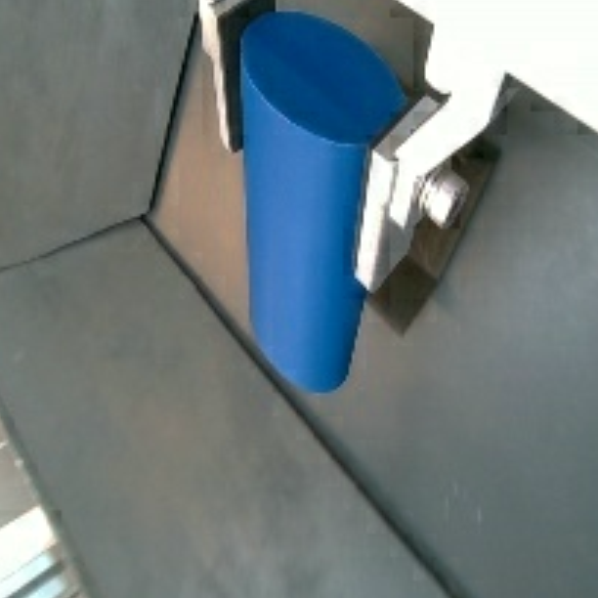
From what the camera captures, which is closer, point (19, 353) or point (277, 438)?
point (277, 438)

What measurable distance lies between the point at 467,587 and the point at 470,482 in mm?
65

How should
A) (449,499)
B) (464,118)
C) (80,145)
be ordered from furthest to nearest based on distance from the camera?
1. (80,145)
2. (449,499)
3. (464,118)

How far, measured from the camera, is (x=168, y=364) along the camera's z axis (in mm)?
445

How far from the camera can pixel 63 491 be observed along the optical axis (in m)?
0.417

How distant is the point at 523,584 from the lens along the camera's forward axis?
32.7 centimetres

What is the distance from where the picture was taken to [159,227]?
19.73 inches

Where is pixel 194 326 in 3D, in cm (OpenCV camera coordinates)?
(-10.4, 2.1, 45.5)

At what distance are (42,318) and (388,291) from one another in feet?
1.229

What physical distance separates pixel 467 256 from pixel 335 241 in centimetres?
20.8

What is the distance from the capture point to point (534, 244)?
11.51 inches

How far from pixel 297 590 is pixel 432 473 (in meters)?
0.126

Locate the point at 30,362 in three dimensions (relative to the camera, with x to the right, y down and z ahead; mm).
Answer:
(-278, 49, 466)

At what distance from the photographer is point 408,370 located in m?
0.354

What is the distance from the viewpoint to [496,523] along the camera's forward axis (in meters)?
0.332

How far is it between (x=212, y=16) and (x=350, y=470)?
328 millimetres

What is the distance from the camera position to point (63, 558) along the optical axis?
15.91 inches

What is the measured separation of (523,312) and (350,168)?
0.228 metres

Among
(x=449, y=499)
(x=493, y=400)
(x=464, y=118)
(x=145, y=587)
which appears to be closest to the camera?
(x=464, y=118)

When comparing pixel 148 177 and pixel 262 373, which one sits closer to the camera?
pixel 262 373

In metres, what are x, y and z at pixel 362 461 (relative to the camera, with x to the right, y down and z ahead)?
(0.053, 0.103, 0.391)

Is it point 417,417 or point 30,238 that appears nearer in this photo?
point 417,417

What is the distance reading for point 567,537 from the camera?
30.7 centimetres
